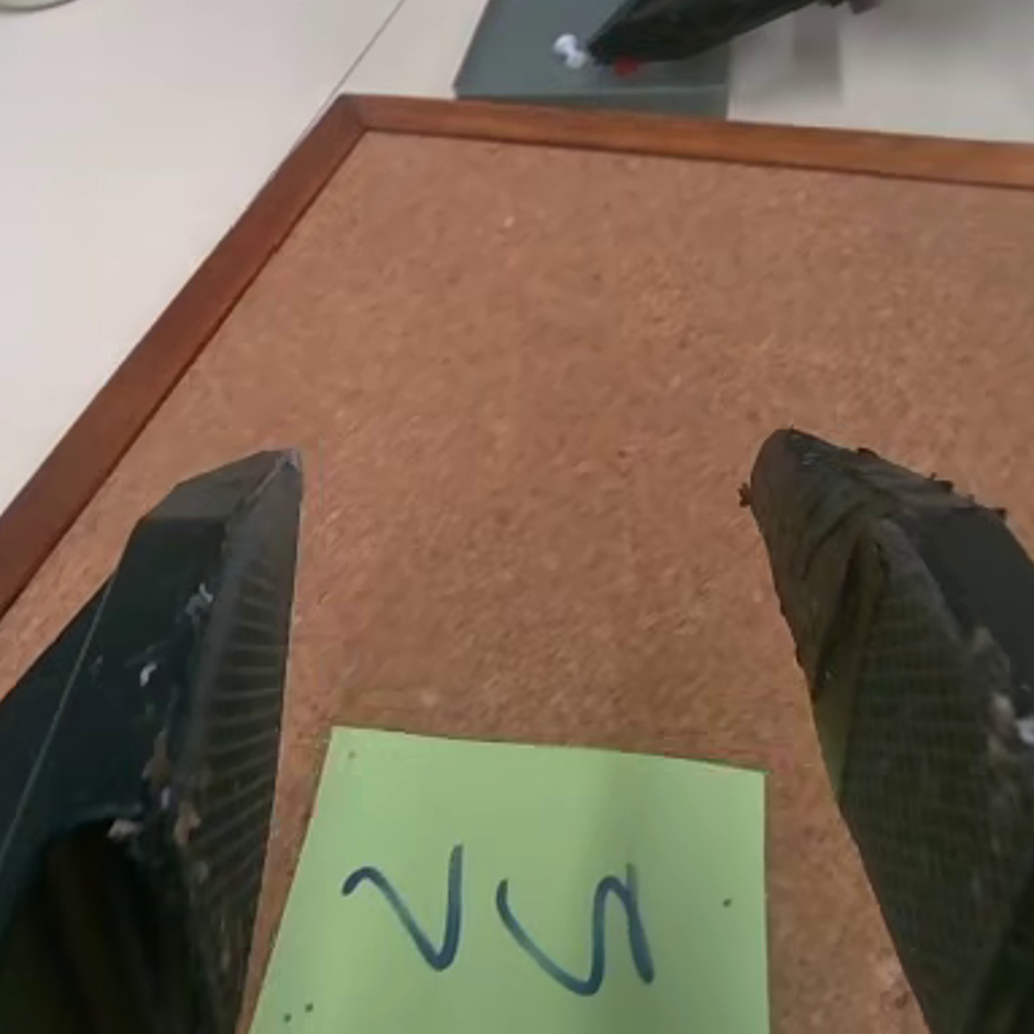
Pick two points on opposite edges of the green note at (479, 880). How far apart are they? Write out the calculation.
Physical span ≈ 7.6 cm
Edges: (292, 880), (765, 880)
Apparent span = 765 − 292 = 473 px
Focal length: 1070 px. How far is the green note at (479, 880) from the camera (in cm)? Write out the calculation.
Depth = focal length × physical span ÷ apparent span = 1070 × 7.6 ÷ 473 = 17.2 cm
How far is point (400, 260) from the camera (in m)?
0.291
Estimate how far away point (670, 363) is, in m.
0.246
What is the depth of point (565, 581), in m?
0.209
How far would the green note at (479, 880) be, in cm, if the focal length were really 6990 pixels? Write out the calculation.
Depth = focal length × physical span ÷ apparent span = 6990 × 7.6 ÷ 473 = 112.3 cm
